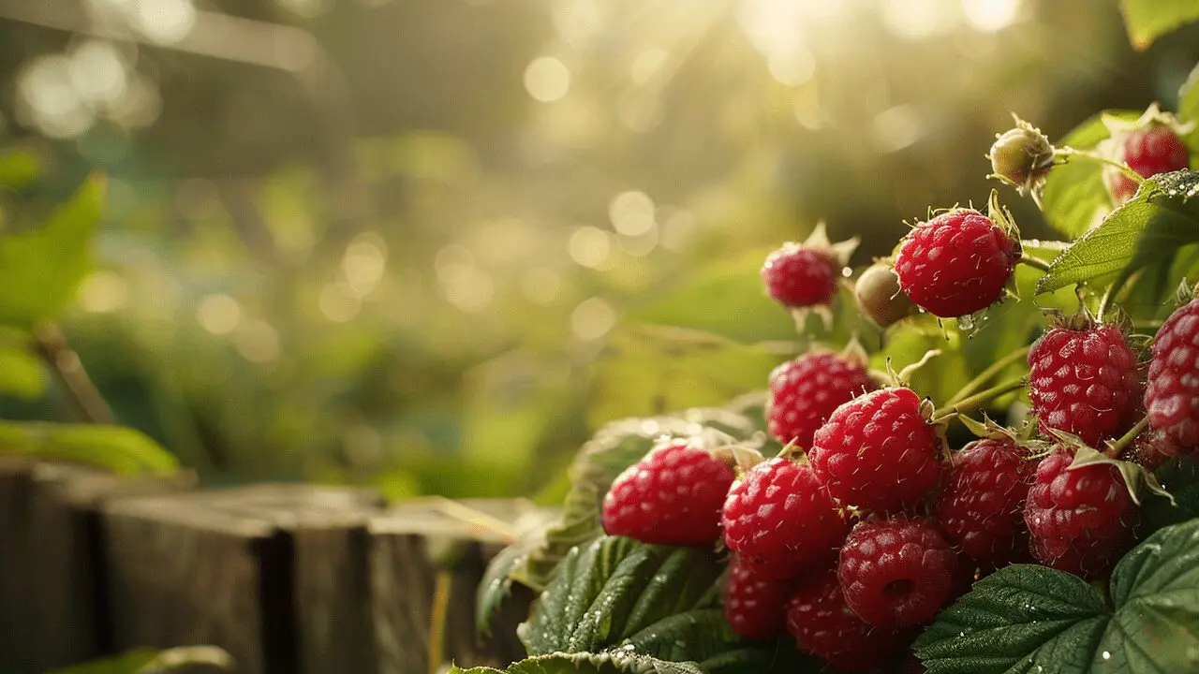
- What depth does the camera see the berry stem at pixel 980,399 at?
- 0.190 m.
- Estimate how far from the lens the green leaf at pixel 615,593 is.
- 0.213 m.
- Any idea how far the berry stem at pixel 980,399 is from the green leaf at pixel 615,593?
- 0.064 m.
